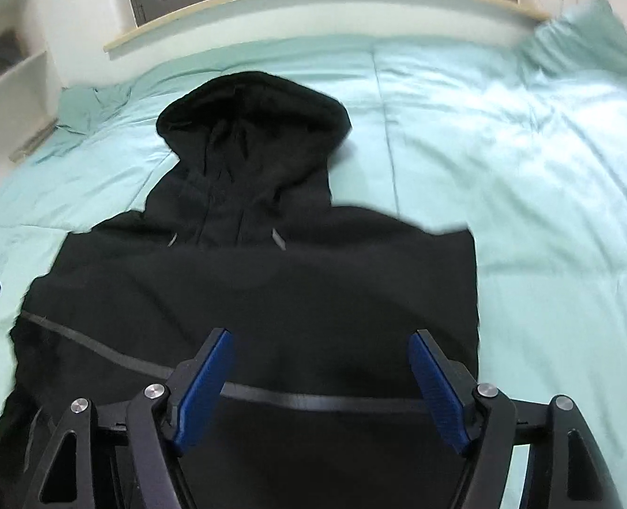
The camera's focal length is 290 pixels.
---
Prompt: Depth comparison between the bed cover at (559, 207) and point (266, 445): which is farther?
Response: The bed cover at (559, 207).

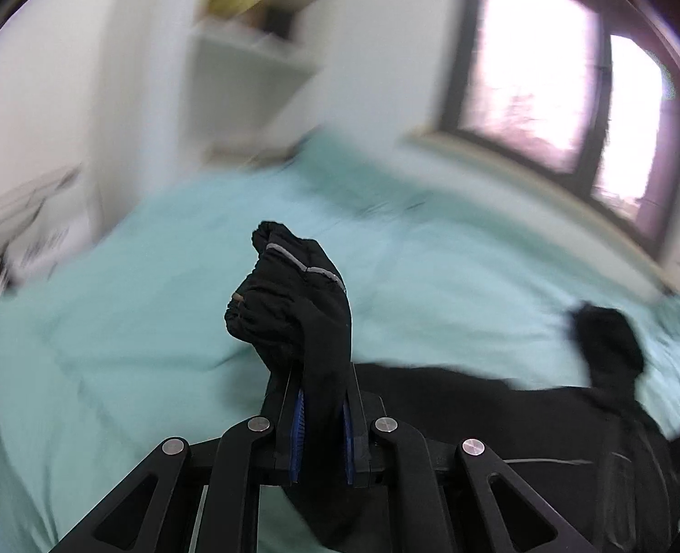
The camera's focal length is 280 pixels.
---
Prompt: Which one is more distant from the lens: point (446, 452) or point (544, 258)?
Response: Point (544, 258).

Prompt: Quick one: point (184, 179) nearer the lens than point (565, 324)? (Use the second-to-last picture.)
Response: No.

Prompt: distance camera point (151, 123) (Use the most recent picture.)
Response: 468 mm.

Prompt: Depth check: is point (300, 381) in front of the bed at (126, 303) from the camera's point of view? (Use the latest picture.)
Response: Yes.

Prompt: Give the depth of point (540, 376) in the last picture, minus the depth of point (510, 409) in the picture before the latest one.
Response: 284 mm.

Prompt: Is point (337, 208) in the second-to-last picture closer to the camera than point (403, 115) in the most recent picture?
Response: Yes.

